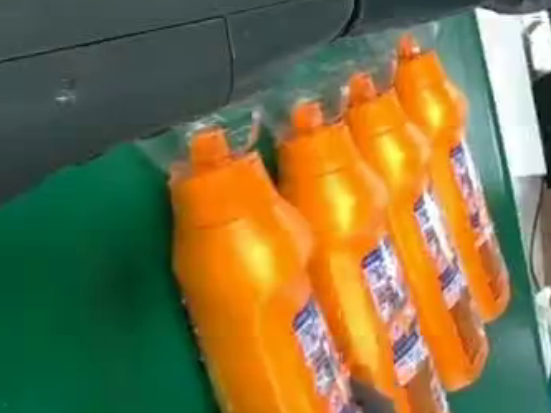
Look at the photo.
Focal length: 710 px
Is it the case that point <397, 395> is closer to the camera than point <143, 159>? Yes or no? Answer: no
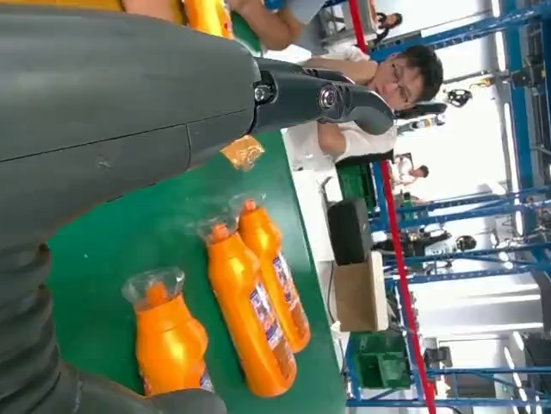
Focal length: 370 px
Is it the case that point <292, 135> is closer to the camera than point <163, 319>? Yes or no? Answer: no
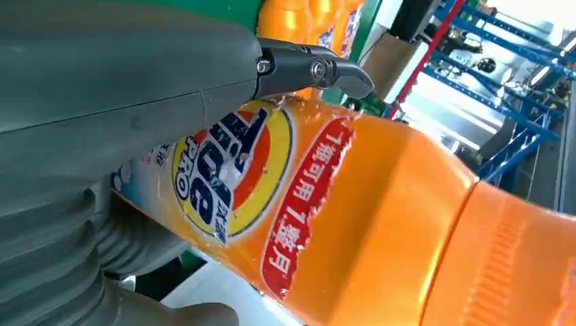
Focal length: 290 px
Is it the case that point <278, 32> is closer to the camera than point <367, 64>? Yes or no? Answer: yes
